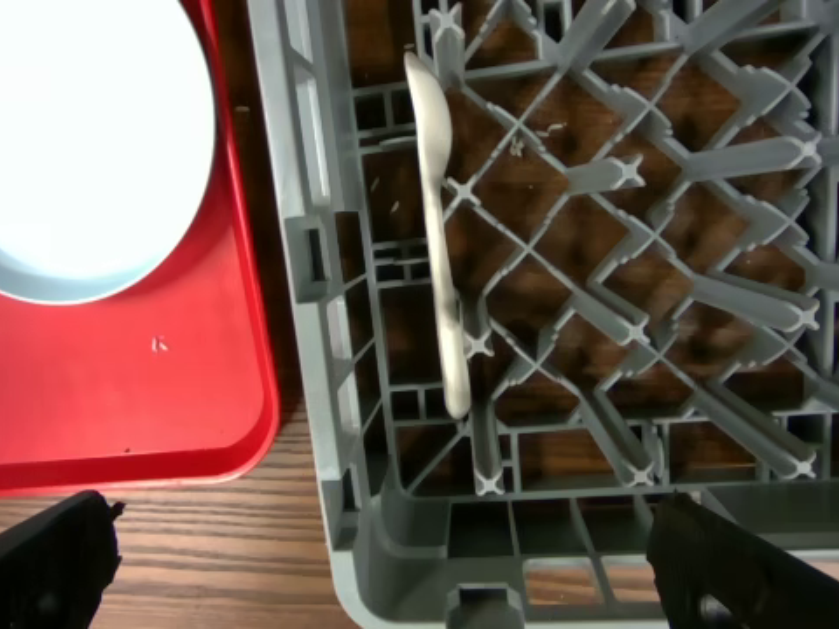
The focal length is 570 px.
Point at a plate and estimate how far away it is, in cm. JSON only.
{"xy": [42, 105], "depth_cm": 29.3}
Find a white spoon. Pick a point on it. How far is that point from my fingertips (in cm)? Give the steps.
Where the fingertips would meet: pixel (380, 521), depth ≈ 9.5 cm
White spoon: pixel (430, 107), depth ≈ 21.4 cm
Ahead = object depth - fingertip depth = 21.4 - 9.5 = 11.9 cm
Right of the fingertips ≈ 1.9 cm
Down from the fingertips ≈ -11.2 cm
Distance = √(ahead² + right² + down²) = √(11.9² + 1.9² + (-11.2)²) = 16.5 cm
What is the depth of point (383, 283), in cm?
27.0
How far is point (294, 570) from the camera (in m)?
0.325
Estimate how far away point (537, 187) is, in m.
0.264
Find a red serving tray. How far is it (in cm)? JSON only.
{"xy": [39, 400], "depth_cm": 32.8}
